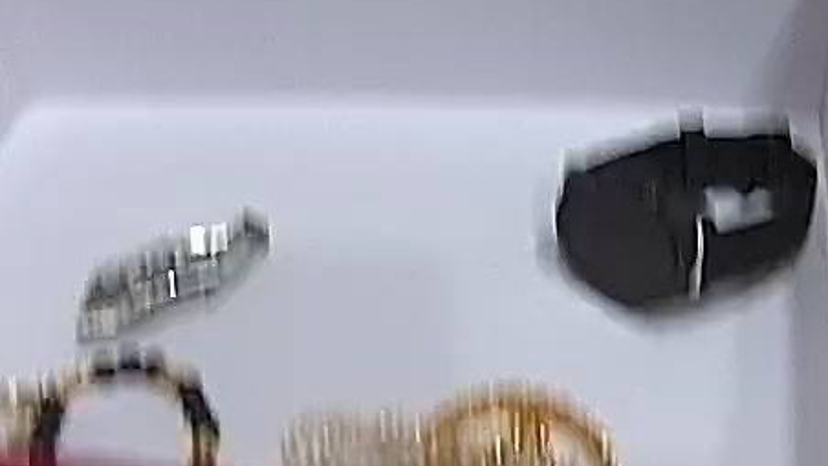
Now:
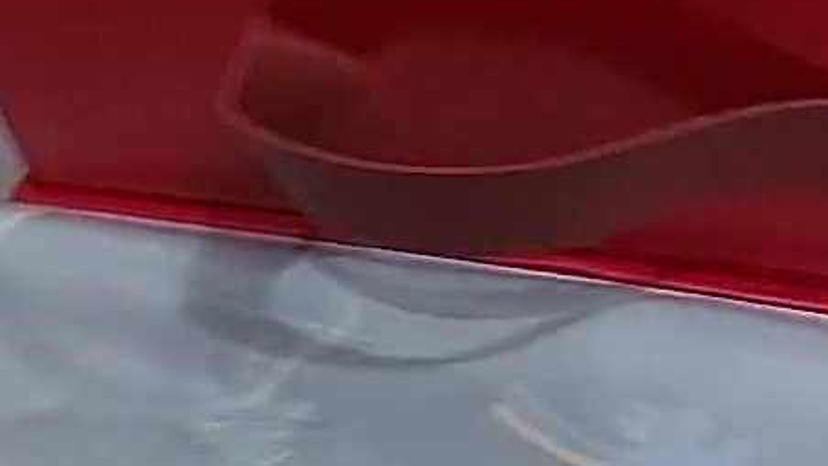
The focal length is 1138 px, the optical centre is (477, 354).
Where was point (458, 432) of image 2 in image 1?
out of view
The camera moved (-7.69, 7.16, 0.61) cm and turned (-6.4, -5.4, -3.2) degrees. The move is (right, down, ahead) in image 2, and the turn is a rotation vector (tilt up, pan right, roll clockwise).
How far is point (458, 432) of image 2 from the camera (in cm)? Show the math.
In image 1: out of view, so can't triangulate
Depth by eye ≈ 23.6 cm
